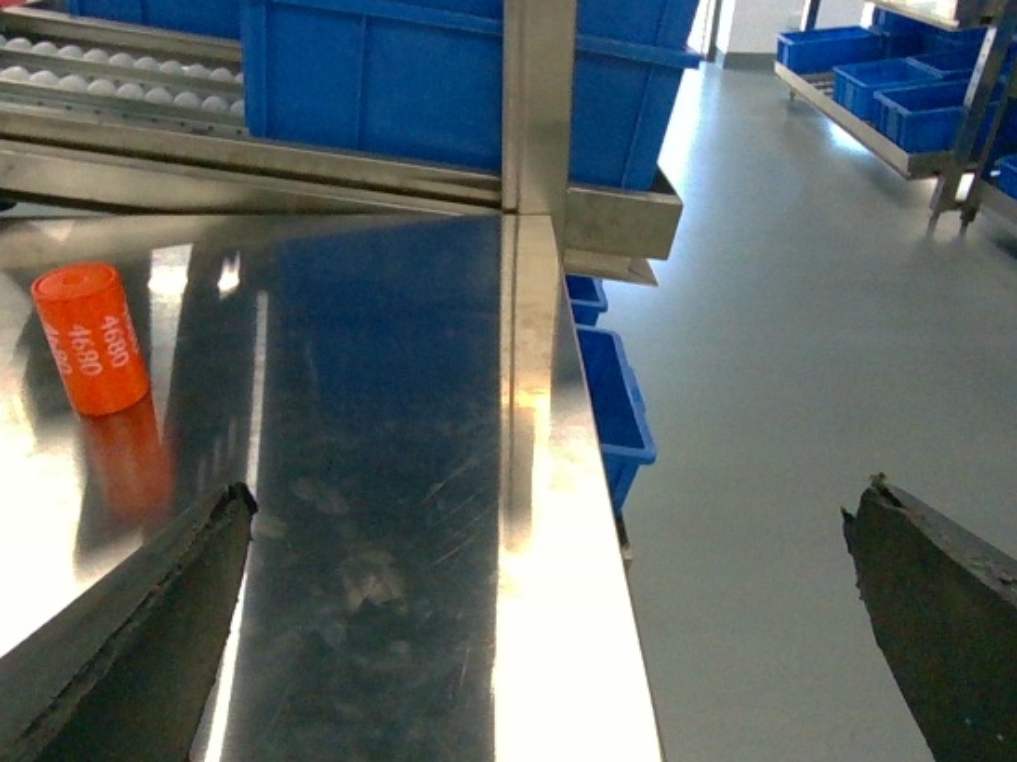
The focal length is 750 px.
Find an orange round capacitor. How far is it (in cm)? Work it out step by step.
Pixel: (80, 298)
Edge pixels: (70, 266), (114, 410)
Apparent size = √((114 − 70)² + (410 − 266)²) = 151 px
Physical size ≈ 9.1 cm
Depth = focal length × physical size ÷ apparent size = 750 × 9.1 ÷ 151 = 45.2 cm
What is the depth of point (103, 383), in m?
0.450
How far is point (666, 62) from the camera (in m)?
0.751
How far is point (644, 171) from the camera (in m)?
0.820
